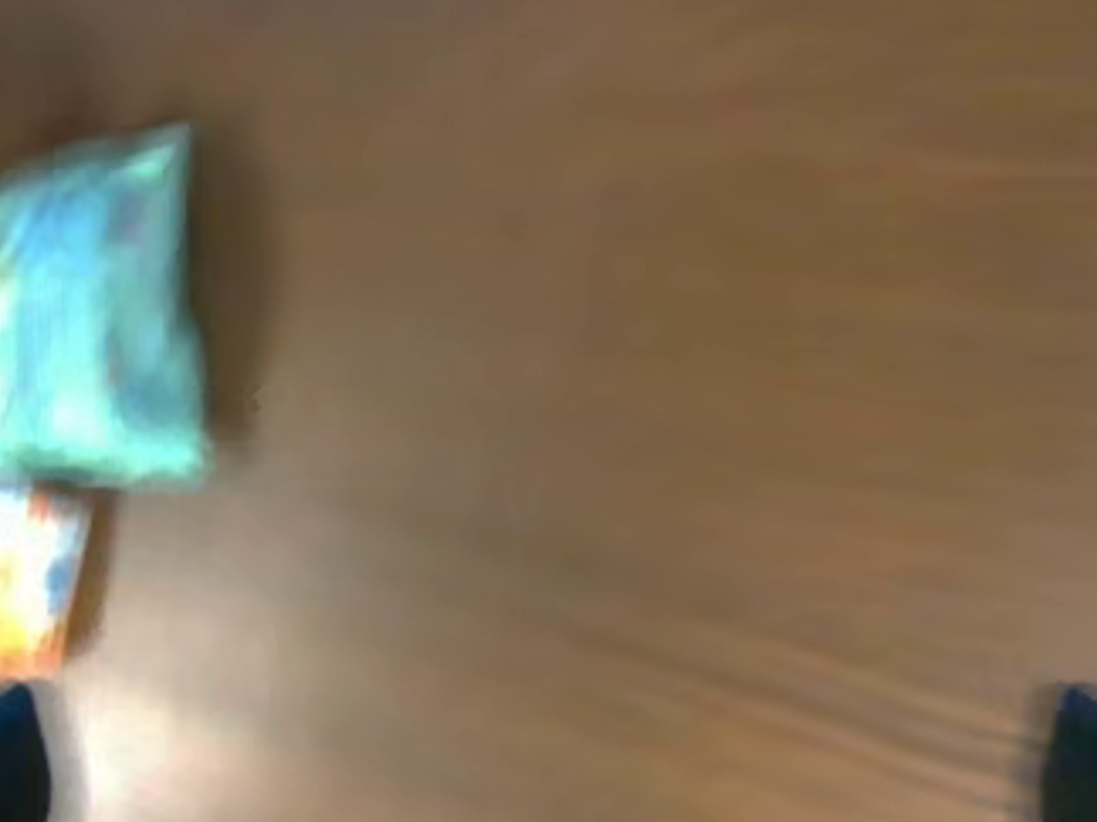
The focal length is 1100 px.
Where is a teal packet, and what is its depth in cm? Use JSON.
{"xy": [49, 383], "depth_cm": 39.1}
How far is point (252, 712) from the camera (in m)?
0.42
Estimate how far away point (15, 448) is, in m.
0.41
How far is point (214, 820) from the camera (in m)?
0.43
